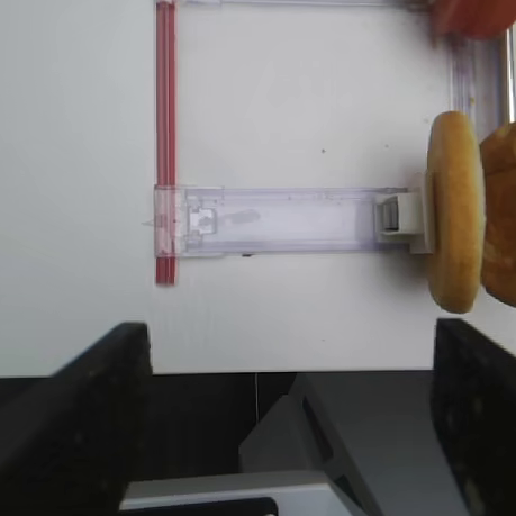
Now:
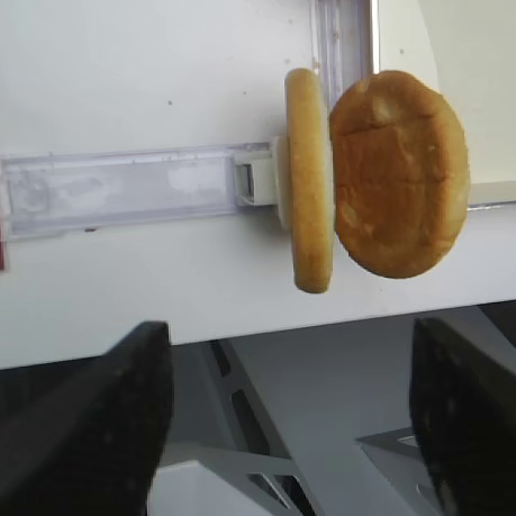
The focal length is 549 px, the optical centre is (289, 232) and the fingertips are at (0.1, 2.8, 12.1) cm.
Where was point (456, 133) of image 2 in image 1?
out of view
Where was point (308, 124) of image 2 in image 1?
[461, 146]
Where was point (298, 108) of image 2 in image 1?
[451, 135]
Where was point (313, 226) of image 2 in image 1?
[465, 234]
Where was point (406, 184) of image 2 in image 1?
out of view
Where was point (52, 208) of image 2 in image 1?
[218, 233]
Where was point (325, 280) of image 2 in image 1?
[472, 292]
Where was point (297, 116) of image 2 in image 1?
[450, 140]
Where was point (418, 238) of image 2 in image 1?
out of view
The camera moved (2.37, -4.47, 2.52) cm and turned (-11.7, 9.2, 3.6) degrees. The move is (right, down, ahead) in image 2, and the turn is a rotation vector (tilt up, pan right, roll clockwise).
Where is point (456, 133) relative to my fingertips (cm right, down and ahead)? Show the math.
Match in image 1: out of view, so can't triangulate
Depth by eye: about 20.6 cm
Right of the camera = (x - centre x) * depth / focal length = (456 - 289) * 20.6 / 549 = 6.3 cm
Down from the camera = (y - centre y) * depth / focal length = (133 - 232) * 20.6 / 549 = -3.7 cm
From the fingertips = (right, down, depth) - fingertips = (6.3, -3.7, 20.6) - (0.1, 2.8, 12.1) = (6.2, -6.5, 8.5) cm
Would the fingertips close on that exact spot? no
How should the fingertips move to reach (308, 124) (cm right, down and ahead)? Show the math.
Match in image 1: (461, 146)
Lens distortion: small
With the camera's turn undone = (461, 146) rotated by (11.7, -9.2, -3.6) degrees = (365, 23)
Disparity in y = 23 - 124 = -101 px
Pixels from centre = 23 - 232 = -209 px
Depth = (focal length * move down - pixels from centre * move ahead) / disparity = (549 * (-4.47) - (-209) * 2.52) / (-101) = (-2454.03 - (-526.68)) / (-101) = -1927.35 / (-101) = 19.1 cm
Right of the camera = (x - centre x) * depth / focal length = (308 - 289) * 19.1 / 549 = 0.7 cm
Down from the camera = (y - centre y) * depth / focal length = (124 - 232) * 19.1 / 549 = -3.8 cm
From the fingertips = (right, down, depth) - fingertips = (0.7, -3.8, 19.1) - (0.1, 2.8, 12.1) = (0.6, -6.6, 7.0) cm
Would the fingertips close on that exact spot? no
